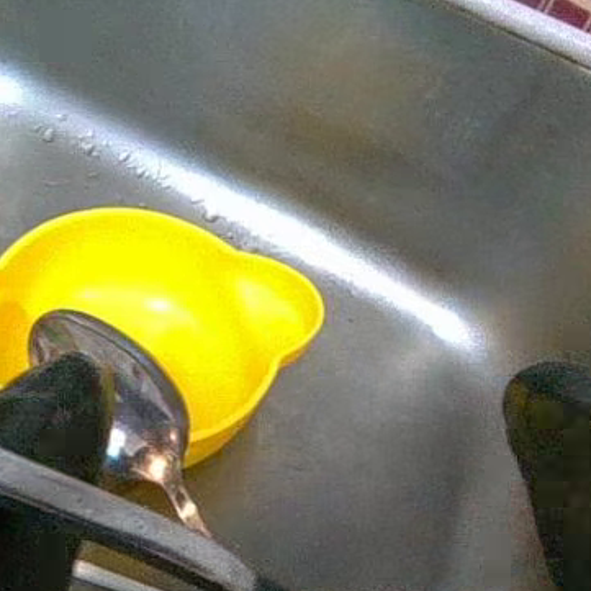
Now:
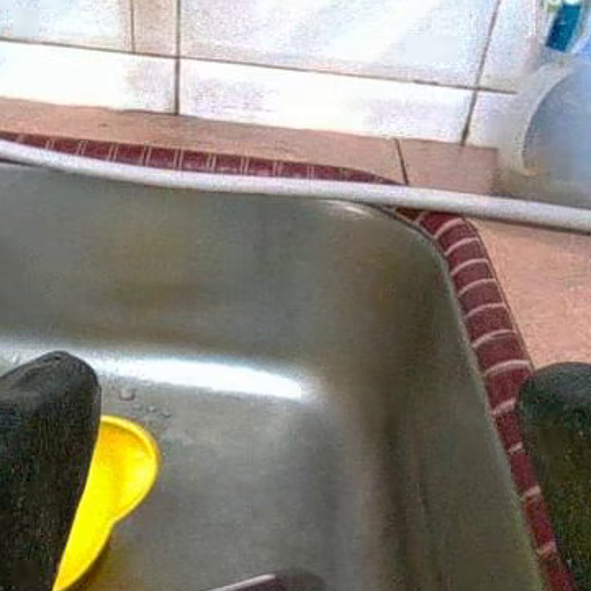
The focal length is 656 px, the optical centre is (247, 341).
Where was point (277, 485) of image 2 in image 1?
[394, 438]
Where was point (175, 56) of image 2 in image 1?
out of view
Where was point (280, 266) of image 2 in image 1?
[518, 169]
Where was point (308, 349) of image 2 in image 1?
[493, 287]
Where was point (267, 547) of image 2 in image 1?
[364, 514]
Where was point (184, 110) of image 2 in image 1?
out of view
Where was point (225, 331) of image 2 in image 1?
[396, 223]
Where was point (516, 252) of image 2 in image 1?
out of view
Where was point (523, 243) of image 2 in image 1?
out of view
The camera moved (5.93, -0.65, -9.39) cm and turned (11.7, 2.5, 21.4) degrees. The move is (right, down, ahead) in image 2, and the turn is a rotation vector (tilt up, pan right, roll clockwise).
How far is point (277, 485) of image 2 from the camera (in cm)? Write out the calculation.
In image 1: (394, 438)
Lens distortion: small
Corrected for the turn = (394, 438) rotated by (-11.7, -2.5, -21.4) degrees = (422, 518)
Shift in x = 422 - 277 = 145 px
Pixels from centre = 422 - 247 = 175 px
Depth = (focal length * move right - pixels from centre * move ahead) / shift = (656 * 5.93 - 175 * (-9.39)) / 145 = (3890.08 - (-1643.25)) / 145 = 5533.33 / 145 = 38.2 cm
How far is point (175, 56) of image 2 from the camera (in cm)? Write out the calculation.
In image 1: out of view, so can't triangulate
Depth by eye: about 41.6 cm
